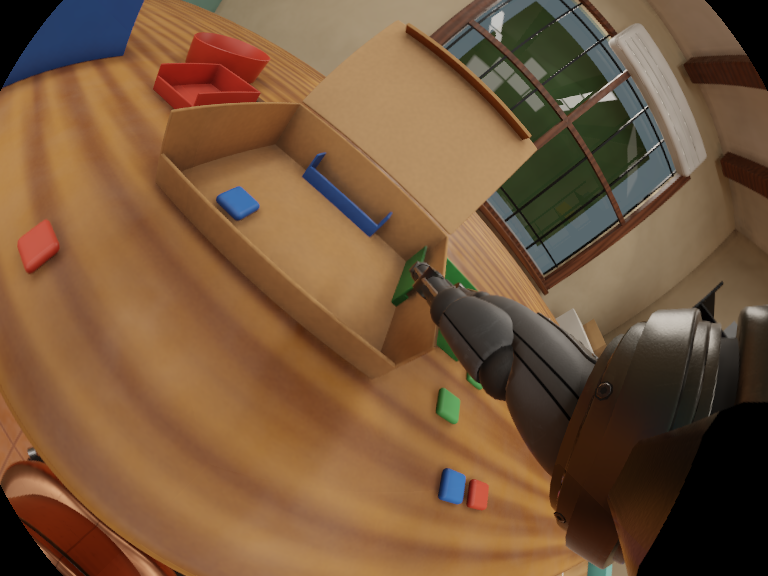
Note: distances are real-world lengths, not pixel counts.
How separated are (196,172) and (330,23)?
2.145 meters

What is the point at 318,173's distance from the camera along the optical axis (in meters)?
0.244

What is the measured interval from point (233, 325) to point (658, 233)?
2.834m

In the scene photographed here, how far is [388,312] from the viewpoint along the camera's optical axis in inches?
8.90

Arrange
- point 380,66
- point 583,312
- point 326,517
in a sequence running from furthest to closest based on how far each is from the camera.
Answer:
point 583,312, point 380,66, point 326,517

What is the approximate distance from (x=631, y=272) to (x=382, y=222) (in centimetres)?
266.1

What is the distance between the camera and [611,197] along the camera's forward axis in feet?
4.421

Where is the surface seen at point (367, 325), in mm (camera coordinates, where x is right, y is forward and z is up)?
(-13, 200, -29)

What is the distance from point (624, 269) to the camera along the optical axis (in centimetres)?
163.8

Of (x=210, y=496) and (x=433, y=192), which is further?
(x=433, y=192)

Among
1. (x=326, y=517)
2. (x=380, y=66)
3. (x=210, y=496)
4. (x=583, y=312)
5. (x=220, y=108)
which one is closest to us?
(x=210, y=496)

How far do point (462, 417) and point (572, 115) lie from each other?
1988 millimetres

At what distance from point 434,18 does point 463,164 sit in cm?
189.0

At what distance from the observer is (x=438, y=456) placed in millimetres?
174

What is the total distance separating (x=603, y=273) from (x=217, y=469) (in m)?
2.628

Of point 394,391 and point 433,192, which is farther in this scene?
point 433,192

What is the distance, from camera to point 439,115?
223 millimetres

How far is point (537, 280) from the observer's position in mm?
1887

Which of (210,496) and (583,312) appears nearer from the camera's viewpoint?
(210,496)

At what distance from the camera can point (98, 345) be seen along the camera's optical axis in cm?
6.7

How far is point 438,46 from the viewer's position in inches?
7.09

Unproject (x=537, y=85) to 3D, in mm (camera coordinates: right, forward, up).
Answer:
(1003, 1121, 1323)

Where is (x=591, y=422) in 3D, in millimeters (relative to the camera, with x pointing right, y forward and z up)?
(39, 33, -25)
